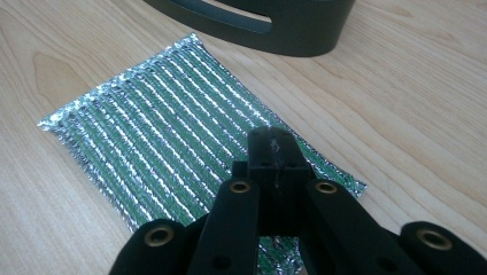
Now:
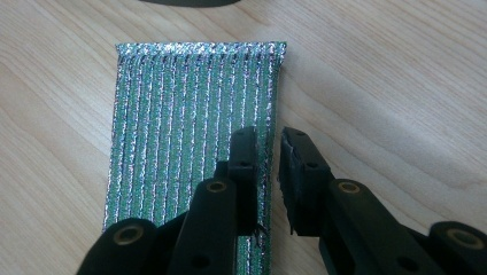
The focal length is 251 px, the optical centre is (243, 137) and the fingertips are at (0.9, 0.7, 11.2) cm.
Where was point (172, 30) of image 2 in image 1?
[254, 66]
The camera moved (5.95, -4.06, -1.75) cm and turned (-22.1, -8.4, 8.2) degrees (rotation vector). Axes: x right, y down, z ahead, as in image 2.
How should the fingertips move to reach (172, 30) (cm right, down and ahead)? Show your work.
Match in image 1: (254, 66)
Lens distortion: small
Corrected for the turn = (254, 66) rotated by (22.1, 8.4, -8.2) degrees = (277, -65)
Parallax in x = 277 − 172 = 105 px
Pixels from centre = 277 − 243 = 34 px
Depth = (focal length × move right − pixels from centre × move ahead) ÷ parallax = (251 × 5.95 − 34 × (-1.75)) ÷ 105 = (1493.45 − (-59.5)) ÷ 105 = 1552.95 ÷ 105 = 14.8 cm
Right of the camera = (x − centre x) × depth ÷ focal length = (172 − 243) × 14.8 ÷ 251 = -4.2 cm
Down from the camera = (y − centre y) × depth ÷ focal length = (30 − 137) × 14.8 ÷ 251 = -6.3 cm
Offset = (right, down, depth) − fingertips = (-4.2, -6.3, 14.8) − (0.9, 0.7, 11.2) = (-5.1, -7.0, 3.6) cm
If I closed now, would that point be between the fingertips? no
